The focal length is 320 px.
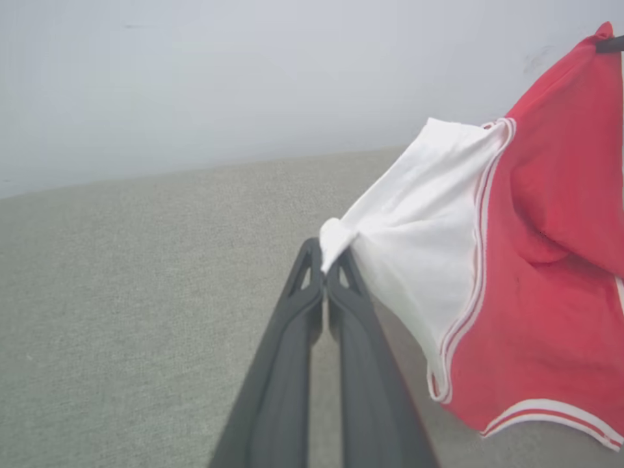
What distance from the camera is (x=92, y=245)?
1.167ft

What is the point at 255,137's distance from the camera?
631 millimetres

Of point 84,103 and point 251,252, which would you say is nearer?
point 251,252

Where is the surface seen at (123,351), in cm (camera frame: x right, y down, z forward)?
(-15.2, 9.6, 27.0)

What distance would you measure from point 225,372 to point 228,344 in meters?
0.023

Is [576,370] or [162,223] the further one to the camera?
[162,223]

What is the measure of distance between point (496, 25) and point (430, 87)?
17.6cm

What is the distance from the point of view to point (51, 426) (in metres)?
0.232

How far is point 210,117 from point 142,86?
112mm

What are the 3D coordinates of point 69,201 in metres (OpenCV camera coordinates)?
(-0.308, -0.042, 0.422)

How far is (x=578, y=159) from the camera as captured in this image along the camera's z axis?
0.915ft

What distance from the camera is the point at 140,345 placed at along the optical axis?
274 mm

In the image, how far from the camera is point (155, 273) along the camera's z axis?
1.071 ft

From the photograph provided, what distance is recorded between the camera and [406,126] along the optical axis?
0.707 m

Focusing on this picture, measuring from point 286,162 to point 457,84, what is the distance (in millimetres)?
457

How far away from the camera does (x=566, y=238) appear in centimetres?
28.4

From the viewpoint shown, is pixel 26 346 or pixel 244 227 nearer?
pixel 26 346
